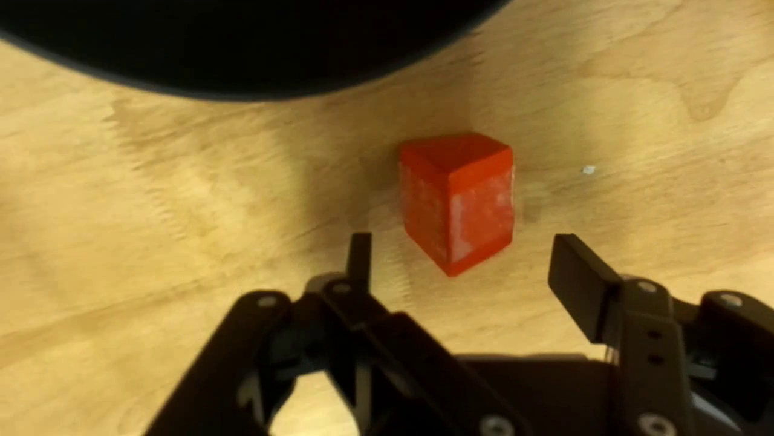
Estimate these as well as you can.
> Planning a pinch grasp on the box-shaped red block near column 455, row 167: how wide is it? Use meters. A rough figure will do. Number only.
0.04
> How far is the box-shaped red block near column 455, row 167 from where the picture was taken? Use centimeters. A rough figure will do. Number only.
14
